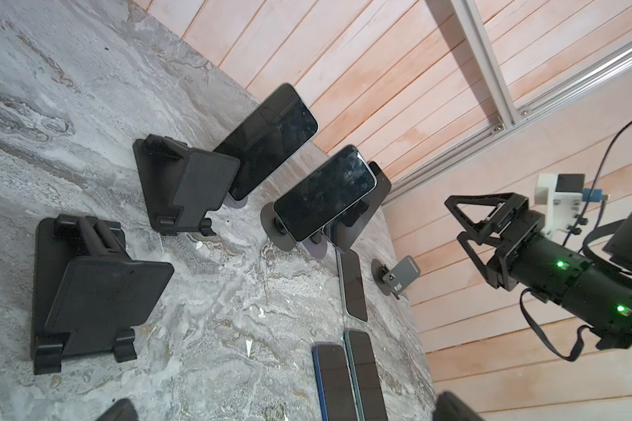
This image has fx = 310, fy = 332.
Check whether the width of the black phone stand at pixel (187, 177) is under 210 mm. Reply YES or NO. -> YES
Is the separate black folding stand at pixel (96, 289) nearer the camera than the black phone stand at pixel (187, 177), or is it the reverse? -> The nearer to the camera, of the separate black folding stand at pixel (96, 289) and the black phone stand at pixel (187, 177), is the separate black folding stand.
